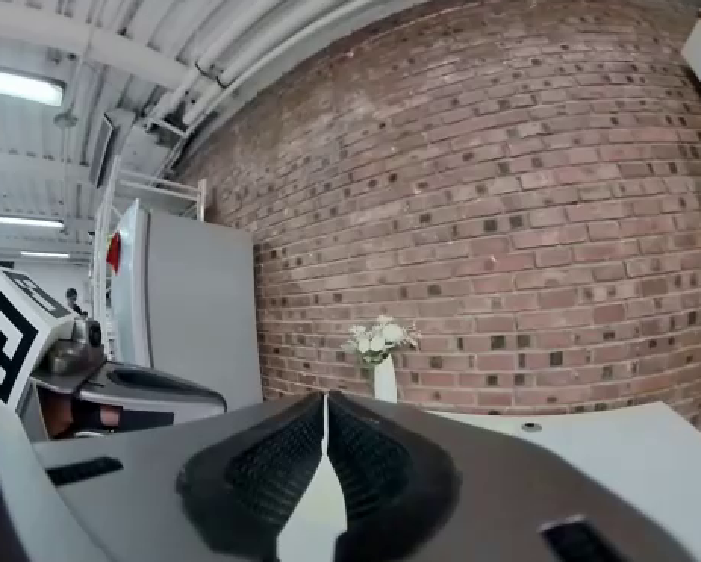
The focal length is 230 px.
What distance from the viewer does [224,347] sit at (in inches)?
32.86

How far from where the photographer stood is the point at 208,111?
45.85 inches

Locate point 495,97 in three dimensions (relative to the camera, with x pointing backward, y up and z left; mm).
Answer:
(-603, 631, -521)

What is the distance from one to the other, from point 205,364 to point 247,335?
0.774 feet

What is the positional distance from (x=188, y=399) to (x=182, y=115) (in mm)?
1994

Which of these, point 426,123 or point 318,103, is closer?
point 426,123

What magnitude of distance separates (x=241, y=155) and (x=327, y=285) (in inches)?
40.97

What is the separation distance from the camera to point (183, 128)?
1.277m

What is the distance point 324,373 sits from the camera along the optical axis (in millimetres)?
902

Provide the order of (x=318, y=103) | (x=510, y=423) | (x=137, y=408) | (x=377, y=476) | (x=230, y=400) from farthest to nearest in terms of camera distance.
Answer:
(x=318, y=103) > (x=230, y=400) > (x=510, y=423) > (x=137, y=408) > (x=377, y=476)

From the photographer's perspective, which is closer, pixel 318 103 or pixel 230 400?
pixel 230 400

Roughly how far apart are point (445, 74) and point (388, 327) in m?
0.971

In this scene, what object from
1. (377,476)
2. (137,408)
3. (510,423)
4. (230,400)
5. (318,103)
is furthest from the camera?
(318,103)

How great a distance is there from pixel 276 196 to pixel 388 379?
3.125ft

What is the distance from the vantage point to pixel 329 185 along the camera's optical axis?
911 millimetres

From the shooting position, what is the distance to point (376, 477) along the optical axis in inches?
2.63

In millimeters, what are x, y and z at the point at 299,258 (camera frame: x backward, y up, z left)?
(-976, 99, 224)

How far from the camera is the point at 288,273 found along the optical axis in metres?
1.006

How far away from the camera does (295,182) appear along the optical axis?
998mm

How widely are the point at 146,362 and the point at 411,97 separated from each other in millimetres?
1350

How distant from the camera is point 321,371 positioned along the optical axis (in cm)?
90.9

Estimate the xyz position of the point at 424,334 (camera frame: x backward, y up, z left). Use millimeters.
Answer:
(-728, -173, -243)
